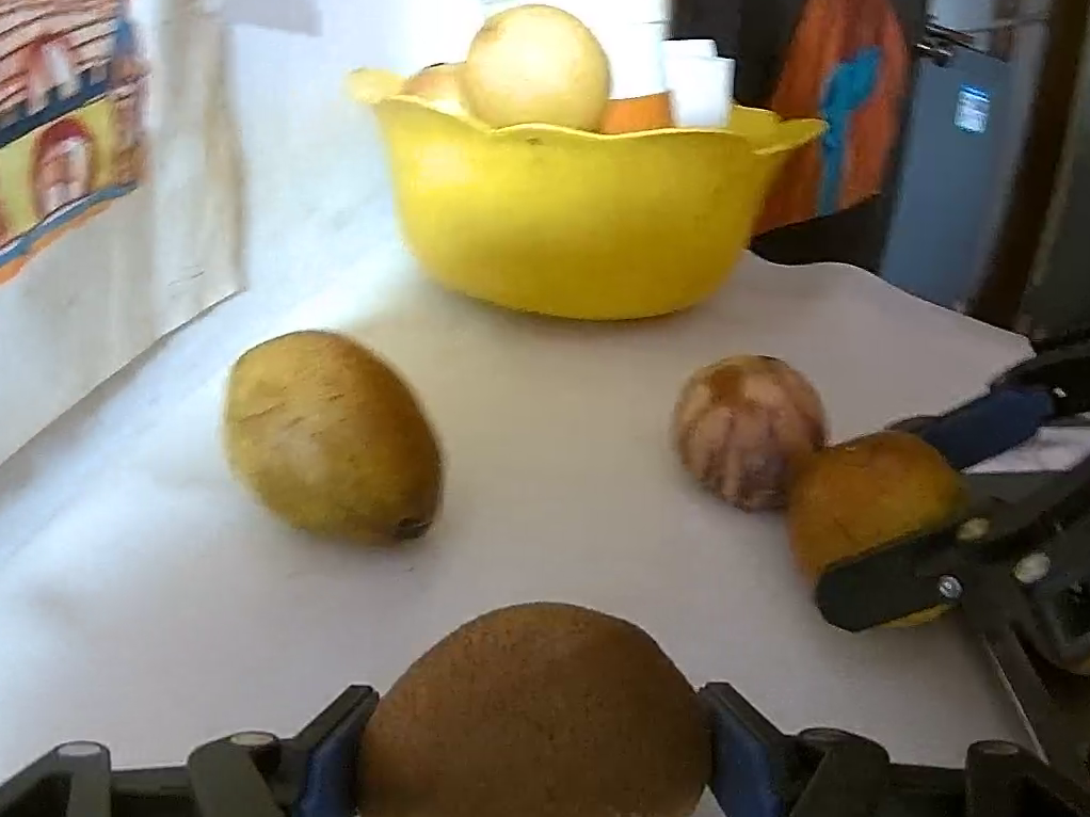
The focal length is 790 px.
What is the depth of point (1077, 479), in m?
0.125
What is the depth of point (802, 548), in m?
0.203
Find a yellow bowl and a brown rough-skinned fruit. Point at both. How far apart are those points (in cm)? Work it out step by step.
Yellow bowl: pixel (549, 221), depth ≈ 28.8 cm
Brown rough-skinned fruit: pixel (531, 765), depth ≈ 11.1 cm
Gap in the image plane ≈ 14.7 cm
Depth gap = 28.8 − 11.1 = 17.7 cm
Total distance = √(gap in the image plane² + depth gap²) = √(14.7² + 17.7²) = 23.0 cm
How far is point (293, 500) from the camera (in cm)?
20.0
